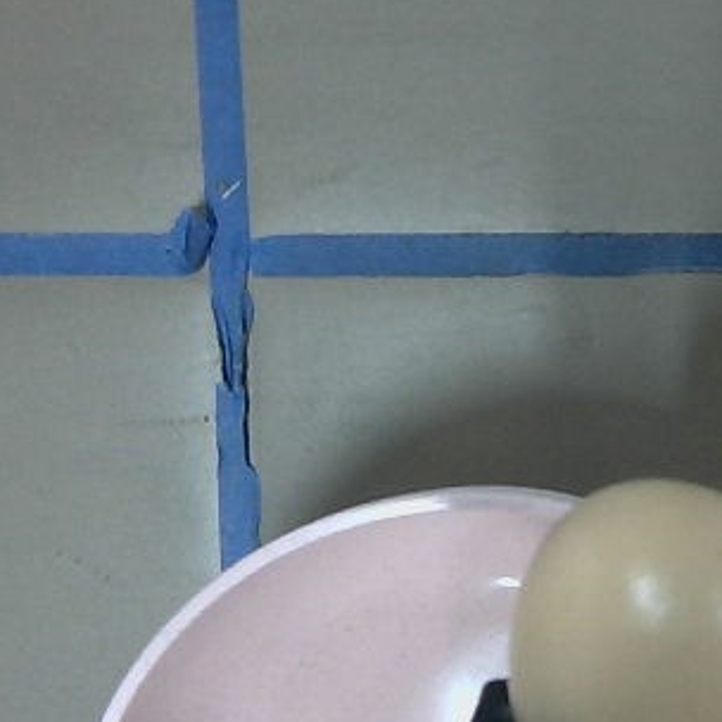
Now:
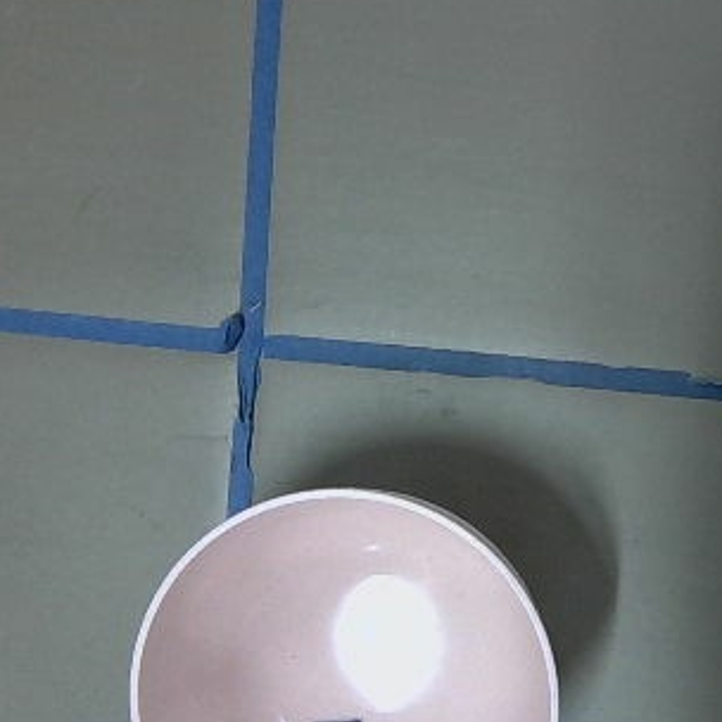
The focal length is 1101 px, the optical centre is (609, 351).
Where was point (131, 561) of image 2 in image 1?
[68, 638]
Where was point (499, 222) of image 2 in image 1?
[639, 1]
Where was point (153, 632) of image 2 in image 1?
out of view
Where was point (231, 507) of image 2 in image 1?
[226, 533]
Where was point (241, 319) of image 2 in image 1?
[208, 213]
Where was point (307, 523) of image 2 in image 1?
[364, 555]
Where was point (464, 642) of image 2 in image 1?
hidden
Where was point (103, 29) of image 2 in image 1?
out of view
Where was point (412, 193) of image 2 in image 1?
out of view
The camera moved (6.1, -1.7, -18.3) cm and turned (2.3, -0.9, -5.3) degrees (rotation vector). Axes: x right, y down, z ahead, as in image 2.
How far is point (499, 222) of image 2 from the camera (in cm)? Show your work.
In image 1: (639, 1)
Lens distortion: small
Corrected for the turn = (639, 1) rotated by (-2.3, 0.9, 5.3) degrees = (686, 54)
Disparity in x = 686 - 499 = 187 px
Pixels from centre = 686 - 609 = 77 px
Depth = (focal length * move right - pixels from centre * move ahead) / disparity = (1101 * 6.1 - 77 * (-18.3)) / 187 = (6716.1 - (-1409.1)) / 187 = 8125.2 / 187 = 43.5 cm
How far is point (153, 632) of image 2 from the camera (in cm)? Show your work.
In image 1: out of view, so can't triangulate
Depth: about 38.3 cm
